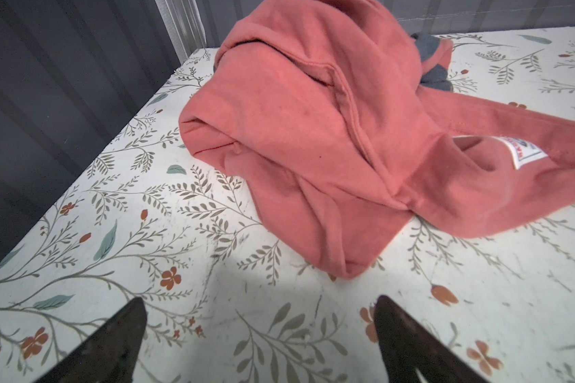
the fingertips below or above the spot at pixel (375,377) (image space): above
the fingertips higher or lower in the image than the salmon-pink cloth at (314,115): lower
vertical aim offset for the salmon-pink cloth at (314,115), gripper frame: 5.4 cm up
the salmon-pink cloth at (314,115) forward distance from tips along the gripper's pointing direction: 9.1 cm
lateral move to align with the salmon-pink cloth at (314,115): 3.9 cm to the right
